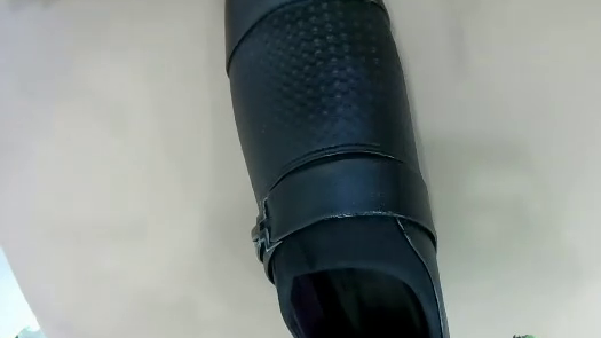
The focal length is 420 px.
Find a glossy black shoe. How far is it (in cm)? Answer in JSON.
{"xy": [345, 233], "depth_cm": 14.5}
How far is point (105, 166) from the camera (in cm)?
24.4
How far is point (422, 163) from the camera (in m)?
0.22
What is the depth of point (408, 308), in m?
0.16
